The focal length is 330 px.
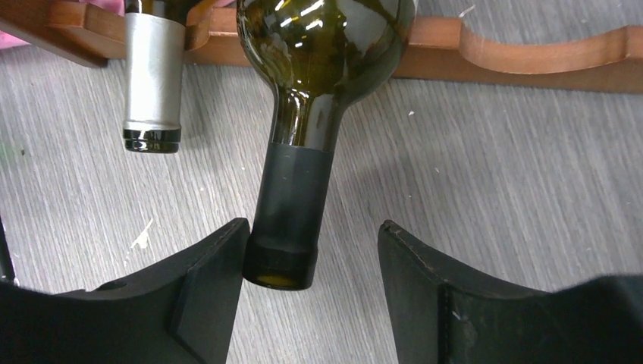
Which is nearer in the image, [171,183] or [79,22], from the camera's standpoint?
[79,22]

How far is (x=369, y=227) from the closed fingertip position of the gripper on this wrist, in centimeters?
5.9

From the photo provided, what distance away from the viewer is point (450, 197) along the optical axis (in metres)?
0.19

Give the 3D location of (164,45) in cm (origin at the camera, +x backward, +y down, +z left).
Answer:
(-16.6, -7.1, 7.8)

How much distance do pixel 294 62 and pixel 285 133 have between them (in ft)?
0.09

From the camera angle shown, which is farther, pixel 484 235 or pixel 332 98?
pixel 484 235

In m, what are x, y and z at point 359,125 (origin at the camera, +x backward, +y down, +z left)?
(-0.198, -0.036, -0.025)

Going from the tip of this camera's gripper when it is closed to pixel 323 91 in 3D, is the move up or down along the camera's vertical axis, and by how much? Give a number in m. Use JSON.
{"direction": "up", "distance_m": 0.054}

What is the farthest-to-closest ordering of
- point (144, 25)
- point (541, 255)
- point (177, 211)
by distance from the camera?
point (177, 211) > point (541, 255) > point (144, 25)

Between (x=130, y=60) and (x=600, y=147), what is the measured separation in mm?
257

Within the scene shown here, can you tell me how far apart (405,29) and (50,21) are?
183 millimetres

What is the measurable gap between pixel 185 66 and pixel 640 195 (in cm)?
27.8

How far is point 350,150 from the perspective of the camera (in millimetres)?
198

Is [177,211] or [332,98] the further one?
[177,211]

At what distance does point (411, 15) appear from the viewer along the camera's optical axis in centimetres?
13.3

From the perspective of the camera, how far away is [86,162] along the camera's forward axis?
220mm

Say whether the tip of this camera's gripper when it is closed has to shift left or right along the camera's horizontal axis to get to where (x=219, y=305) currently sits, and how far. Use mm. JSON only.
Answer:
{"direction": "left", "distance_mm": 29}

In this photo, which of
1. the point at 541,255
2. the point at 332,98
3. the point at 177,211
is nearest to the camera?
the point at 332,98

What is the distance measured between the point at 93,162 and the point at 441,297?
23.5 centimetres

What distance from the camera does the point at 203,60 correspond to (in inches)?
7.78

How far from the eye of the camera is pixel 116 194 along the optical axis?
217 millimetres

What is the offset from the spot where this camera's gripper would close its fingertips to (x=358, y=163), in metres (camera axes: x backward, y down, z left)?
(-0.049, -0.032, -0.028)

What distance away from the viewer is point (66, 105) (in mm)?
222

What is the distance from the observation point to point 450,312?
0.07 m

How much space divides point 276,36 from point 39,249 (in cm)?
22.8

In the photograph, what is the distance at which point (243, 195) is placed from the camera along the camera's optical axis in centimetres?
20.7

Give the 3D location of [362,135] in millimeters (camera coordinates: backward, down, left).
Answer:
(-198, -30, -27)
